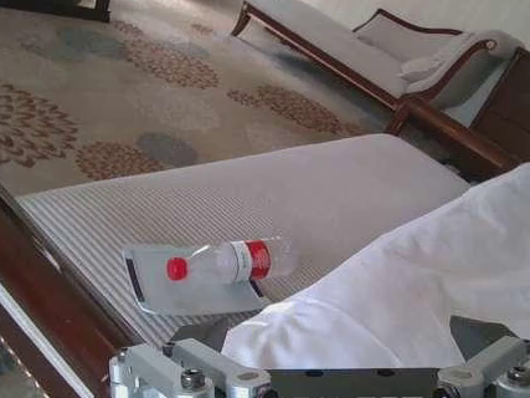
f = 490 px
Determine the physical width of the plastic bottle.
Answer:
6.1cm
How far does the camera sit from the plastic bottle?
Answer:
71.8cm
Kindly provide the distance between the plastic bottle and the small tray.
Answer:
7.9cm
